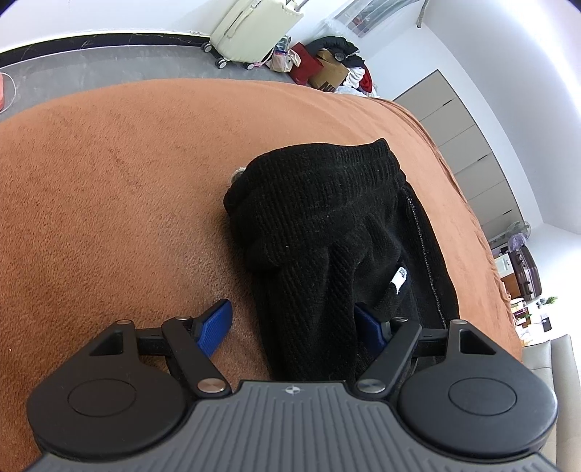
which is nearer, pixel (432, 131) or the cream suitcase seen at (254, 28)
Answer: The cream suitcase seen at (254, 28).
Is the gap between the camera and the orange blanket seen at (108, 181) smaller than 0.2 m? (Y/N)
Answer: Y.
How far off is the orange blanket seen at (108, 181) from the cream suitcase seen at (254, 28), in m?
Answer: ~1.63 m.
